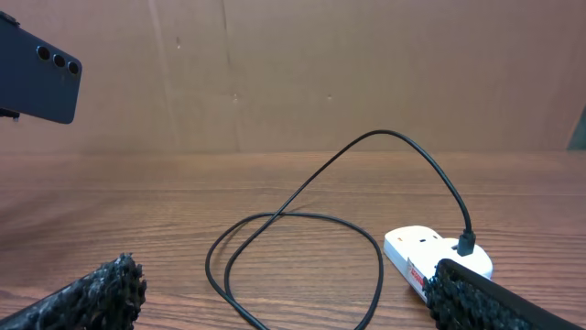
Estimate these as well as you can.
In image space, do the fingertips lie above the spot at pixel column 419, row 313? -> yes
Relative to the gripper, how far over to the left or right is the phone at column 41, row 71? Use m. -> left by 0.247 metres
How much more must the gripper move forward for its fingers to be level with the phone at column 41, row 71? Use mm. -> 229 millimetres
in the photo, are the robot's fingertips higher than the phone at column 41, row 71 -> no
